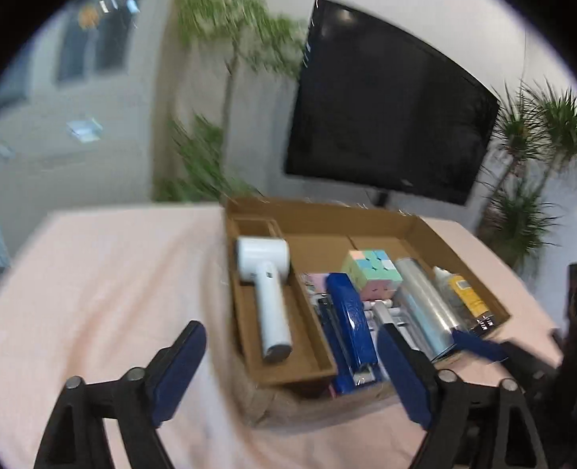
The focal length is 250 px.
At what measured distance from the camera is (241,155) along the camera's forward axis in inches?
44.14

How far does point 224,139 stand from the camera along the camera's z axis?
105.9 centimetres

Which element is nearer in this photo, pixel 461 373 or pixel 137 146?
pixel 461 373

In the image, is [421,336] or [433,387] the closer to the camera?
[433,387]

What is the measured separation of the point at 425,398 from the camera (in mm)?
60

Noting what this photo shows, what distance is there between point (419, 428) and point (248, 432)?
212 millimetres

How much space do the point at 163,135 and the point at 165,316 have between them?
72.7 centimetres

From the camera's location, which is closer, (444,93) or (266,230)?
(266,230)

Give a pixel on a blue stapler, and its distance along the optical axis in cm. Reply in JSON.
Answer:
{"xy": [350, 322], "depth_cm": 24.5}

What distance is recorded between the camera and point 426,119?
86.5 cm

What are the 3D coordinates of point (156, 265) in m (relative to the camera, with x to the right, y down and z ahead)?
(-0.227, 0.051, 0.375)

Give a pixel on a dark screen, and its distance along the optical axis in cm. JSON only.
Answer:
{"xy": [388, 111], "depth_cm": 83.7}

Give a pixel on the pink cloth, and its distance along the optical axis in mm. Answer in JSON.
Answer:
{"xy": [110, 279], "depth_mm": 329}

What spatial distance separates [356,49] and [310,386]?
977 mm

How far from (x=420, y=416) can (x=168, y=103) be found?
1.033m

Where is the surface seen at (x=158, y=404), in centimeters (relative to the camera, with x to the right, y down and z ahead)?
(-4.4, 5.5, 5.8)

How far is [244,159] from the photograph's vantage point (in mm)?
1139

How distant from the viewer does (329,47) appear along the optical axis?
67.4 cm

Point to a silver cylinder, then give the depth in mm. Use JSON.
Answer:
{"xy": [424, 306], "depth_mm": 291}

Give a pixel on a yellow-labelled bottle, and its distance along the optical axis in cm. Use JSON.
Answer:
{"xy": [465, 294], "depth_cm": 30.8}

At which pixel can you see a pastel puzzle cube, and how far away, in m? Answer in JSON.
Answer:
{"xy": [372, 273], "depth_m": 0.299}

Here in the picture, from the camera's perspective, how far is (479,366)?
0.937 feet

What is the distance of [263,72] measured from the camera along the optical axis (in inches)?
35.81
